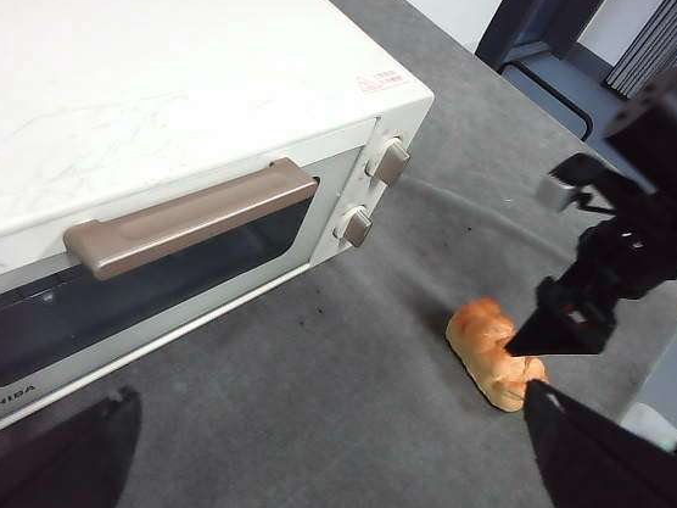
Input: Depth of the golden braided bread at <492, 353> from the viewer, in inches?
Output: 19.4 in from the camera.
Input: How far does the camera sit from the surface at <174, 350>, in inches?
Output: 17.2 in, roughly.
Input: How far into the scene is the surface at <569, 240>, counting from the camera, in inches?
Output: Approximately 28.5 in.
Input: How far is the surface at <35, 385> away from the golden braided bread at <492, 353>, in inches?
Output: They're about 14.1 in apart.
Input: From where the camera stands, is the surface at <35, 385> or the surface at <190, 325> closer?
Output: the surface at <35, 385>
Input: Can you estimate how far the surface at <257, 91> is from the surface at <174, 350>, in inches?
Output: Approximately 8.5 in.
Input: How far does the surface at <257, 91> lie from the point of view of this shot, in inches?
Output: Roughly 13.1 in.
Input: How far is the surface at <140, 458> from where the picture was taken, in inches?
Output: About 14.8 in from the camera.
